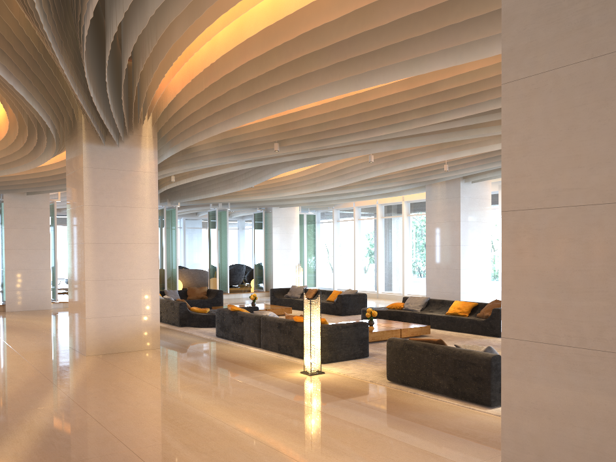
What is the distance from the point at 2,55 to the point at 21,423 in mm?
3665

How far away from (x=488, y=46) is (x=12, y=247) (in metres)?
16.4

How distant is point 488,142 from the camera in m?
10.3

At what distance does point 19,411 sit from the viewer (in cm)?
628

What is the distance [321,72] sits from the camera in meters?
6.70

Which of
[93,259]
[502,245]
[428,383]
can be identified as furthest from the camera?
[93,259]

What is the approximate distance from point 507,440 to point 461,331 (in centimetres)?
935

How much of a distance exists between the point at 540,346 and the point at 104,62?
7505mm

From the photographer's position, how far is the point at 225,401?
6536 mm

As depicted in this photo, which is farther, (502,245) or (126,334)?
(126,334)

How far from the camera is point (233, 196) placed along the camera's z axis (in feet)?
65.3

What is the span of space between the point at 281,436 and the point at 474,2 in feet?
13.7

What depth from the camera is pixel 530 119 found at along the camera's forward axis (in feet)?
8.92

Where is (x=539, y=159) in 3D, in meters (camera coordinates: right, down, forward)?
(1.08, -0.33, 2.67)

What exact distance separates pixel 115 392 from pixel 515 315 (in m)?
5.69

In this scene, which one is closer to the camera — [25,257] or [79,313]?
[79,313]

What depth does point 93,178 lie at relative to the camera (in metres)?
9.90

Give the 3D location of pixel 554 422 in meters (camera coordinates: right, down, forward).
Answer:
(1.13, 0.88, 2.55)

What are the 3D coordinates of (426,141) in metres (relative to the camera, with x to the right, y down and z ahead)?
(2.00, -1.51, 9.82)

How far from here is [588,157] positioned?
8.11 feet

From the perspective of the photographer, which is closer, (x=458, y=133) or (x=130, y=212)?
(x=458, y=133)

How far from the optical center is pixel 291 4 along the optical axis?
5.56 metres

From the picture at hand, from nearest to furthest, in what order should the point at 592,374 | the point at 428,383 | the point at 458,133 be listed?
the point at 592,374 < the point at 428,383 < the point at 458,133
